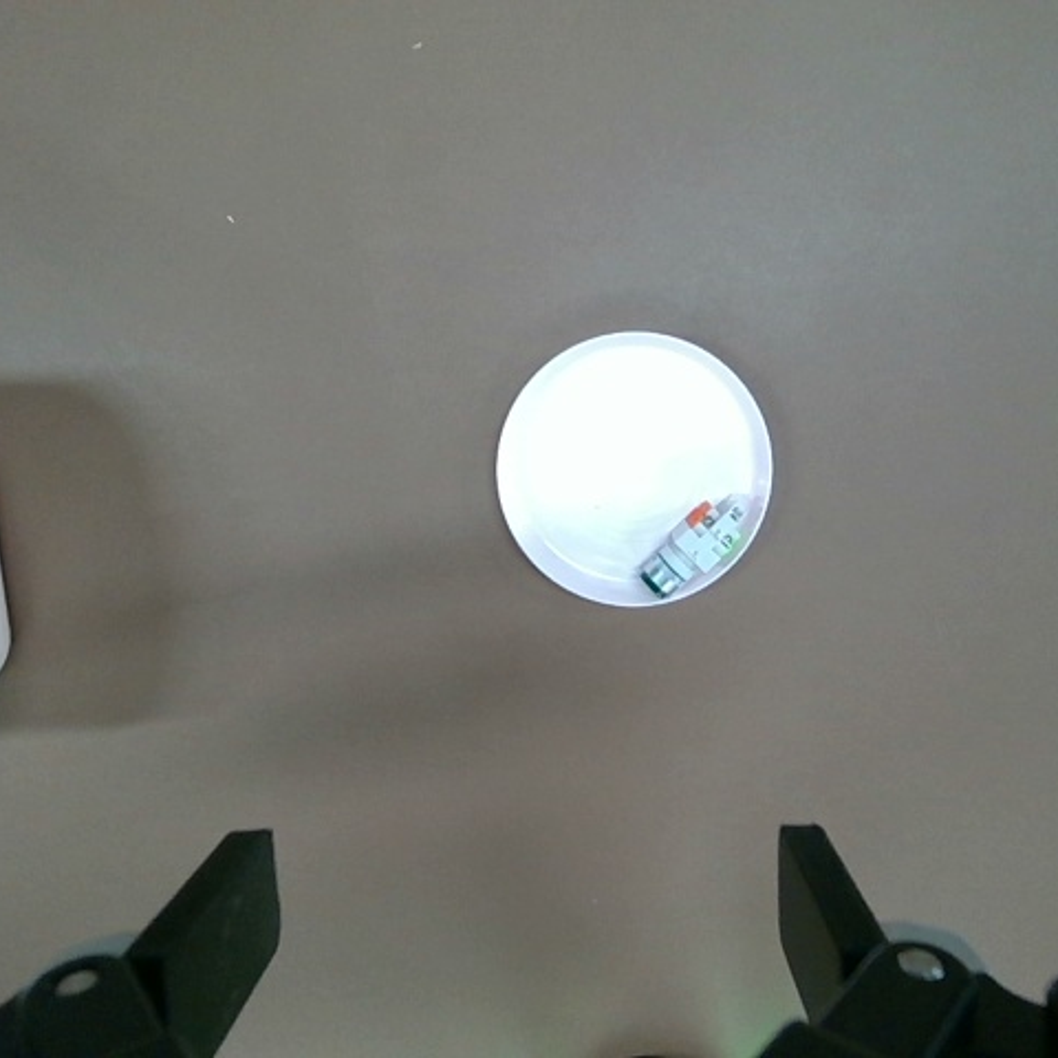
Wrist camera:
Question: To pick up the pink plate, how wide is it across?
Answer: 7.4 inches

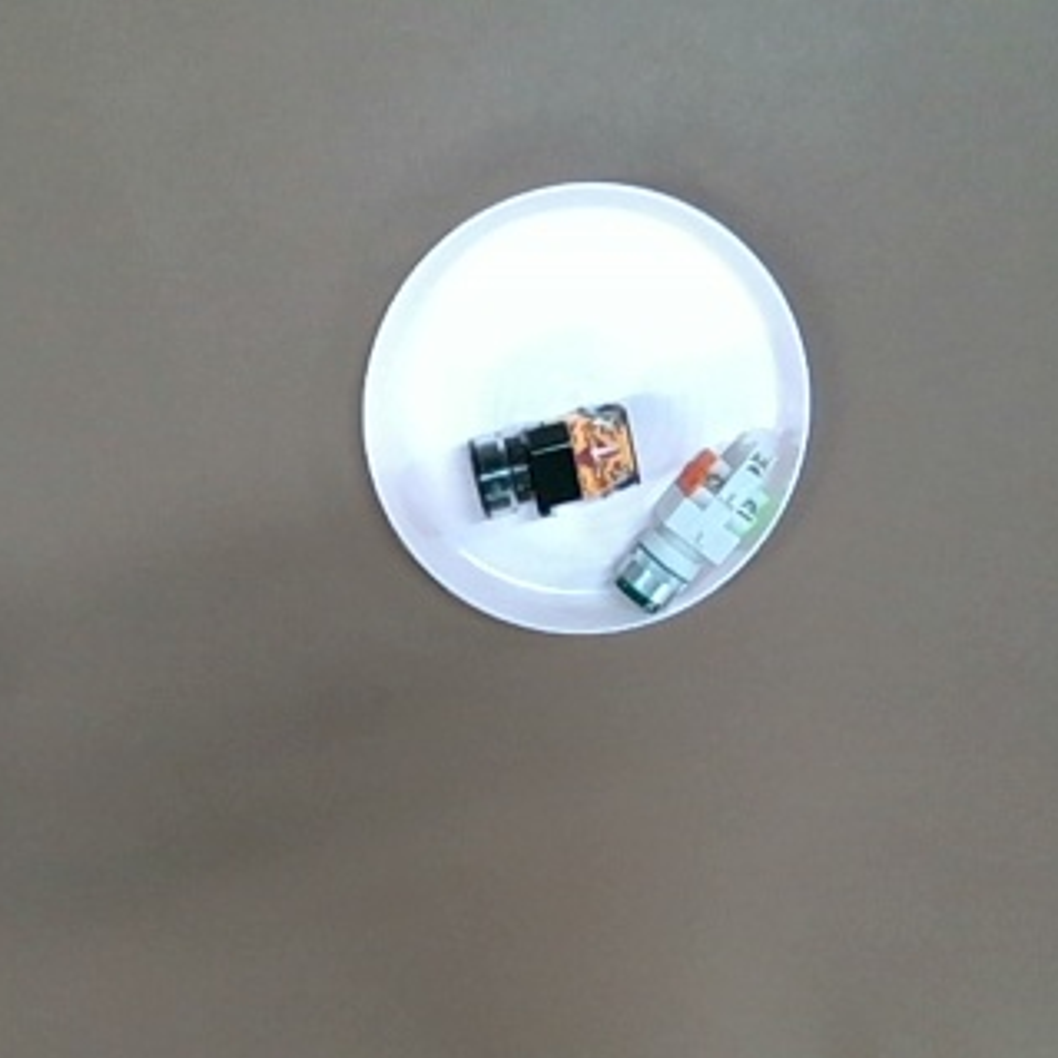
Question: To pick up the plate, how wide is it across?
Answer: 7.4 inches

